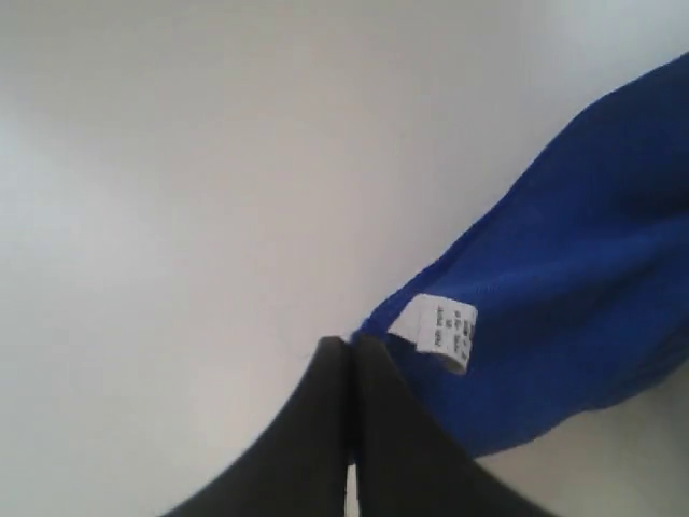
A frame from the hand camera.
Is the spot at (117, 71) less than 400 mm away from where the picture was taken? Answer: no
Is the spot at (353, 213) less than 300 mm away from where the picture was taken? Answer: no
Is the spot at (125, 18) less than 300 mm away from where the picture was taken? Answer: no
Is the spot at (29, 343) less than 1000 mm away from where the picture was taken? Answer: yes
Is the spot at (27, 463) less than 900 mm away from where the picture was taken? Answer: yes
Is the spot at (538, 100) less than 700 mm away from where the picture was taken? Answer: yes
